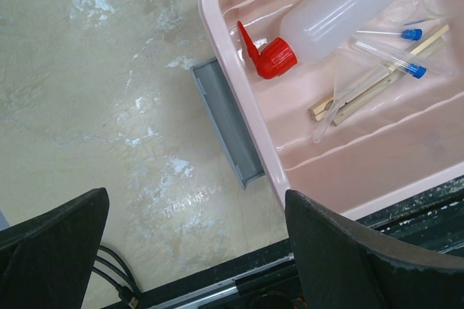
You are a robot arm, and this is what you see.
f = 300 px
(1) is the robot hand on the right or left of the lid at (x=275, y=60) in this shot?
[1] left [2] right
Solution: [1]
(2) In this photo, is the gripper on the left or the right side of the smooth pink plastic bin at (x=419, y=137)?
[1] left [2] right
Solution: [1]
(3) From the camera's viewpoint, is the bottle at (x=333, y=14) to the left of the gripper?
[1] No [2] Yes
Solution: [1]
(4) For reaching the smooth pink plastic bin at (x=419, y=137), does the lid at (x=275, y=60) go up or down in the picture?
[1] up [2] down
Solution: [2]
